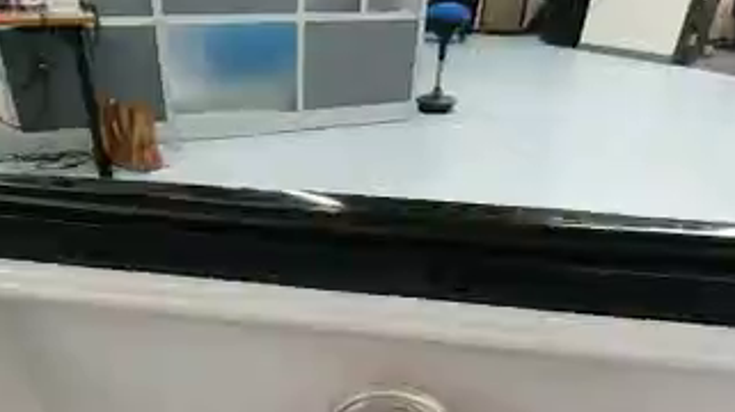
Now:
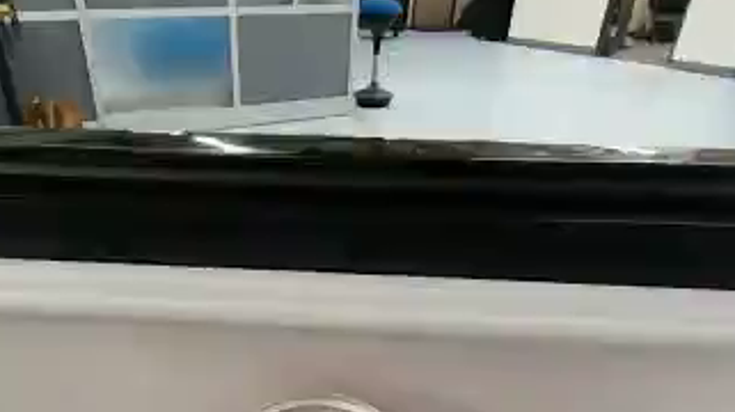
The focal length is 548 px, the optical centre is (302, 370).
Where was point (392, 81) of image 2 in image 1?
[457, 86]
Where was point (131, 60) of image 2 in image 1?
[203, 64]
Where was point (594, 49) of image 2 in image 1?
[671, 57]
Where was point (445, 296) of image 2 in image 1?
[494, 319]
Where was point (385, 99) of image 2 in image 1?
[449, 105]
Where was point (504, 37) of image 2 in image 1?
[576, 43]
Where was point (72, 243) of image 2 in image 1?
[224, 268]
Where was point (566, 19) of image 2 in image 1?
[643, 26]
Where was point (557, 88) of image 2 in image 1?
[628, 97]
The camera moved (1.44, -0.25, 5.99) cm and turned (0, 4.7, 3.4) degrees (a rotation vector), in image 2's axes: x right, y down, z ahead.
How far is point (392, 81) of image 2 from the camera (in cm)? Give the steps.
Match in image 1: (457, 86)
Lens distortion: small
Corrected for the turn = (457, 86) rotated by (0, -4.7, -3.4) degrees = (393, 84)
Parallax in y = 84 − 81 = 3 px, too small to triangulate
Depth by eye ≈ 499.6 cm
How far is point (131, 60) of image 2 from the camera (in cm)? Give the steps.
Match in image 1: (203, 64)
Lens distortion: small
Corrected for the turn = (203, 64) rotated by (0, -4.7, -3.4) degrees = (137, 66)
Parallax in x = 137 − 131 = 6 px, too small to triangulate
Depth by eye ≈ 312.5 cm
